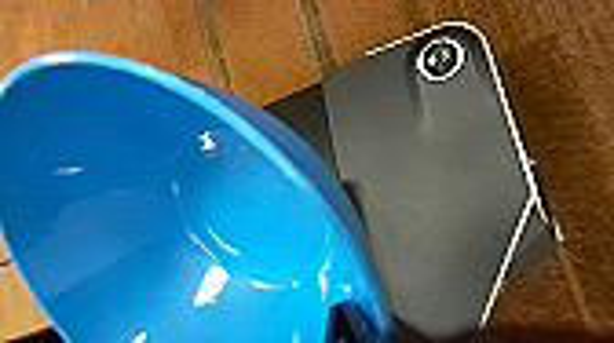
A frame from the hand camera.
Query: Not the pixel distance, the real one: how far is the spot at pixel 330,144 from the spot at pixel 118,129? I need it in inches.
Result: I'd say 15 inches.
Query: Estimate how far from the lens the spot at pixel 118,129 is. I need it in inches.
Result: Maybe 6 inches.
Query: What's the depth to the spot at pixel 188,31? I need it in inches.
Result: Close to 42 inches.
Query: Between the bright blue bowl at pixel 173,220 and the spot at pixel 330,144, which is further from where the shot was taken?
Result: The more distant is the spot at pixel 330,144.
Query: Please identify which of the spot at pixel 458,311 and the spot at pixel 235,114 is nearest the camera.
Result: The spot at pixel 235,114, it seems.
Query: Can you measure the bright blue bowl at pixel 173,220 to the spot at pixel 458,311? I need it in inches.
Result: 14 inches or so.
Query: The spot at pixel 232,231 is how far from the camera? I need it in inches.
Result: Approximately 7 inches.
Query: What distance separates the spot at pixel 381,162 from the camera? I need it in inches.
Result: It's about 18 inches away.
